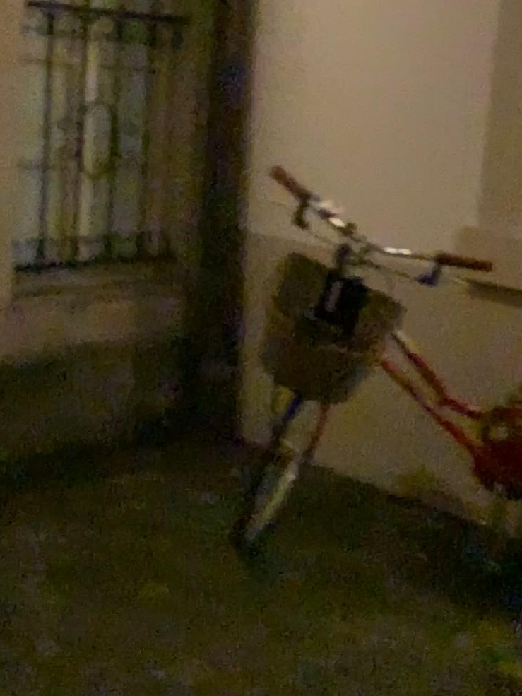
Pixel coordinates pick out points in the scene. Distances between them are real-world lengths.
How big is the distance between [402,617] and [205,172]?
6.04 feet

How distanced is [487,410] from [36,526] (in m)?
1.39

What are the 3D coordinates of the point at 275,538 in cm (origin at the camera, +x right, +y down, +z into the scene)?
(4, 55, 339)

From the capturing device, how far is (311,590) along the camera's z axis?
3.10 metres

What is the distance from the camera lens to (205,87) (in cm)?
409

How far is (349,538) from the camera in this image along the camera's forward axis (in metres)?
3.41

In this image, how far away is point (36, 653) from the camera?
279 centimetres

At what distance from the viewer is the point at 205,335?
13.8 ft

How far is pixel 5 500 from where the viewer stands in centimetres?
371

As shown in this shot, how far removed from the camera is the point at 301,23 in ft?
12.5

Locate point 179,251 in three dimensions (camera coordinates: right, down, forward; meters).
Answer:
(-0.30, -0.36, 4.19)

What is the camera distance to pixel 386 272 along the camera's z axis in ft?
9.42

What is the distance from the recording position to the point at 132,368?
411 centimetres

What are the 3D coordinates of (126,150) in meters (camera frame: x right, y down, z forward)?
(-0.50, -0.73, 4.16)
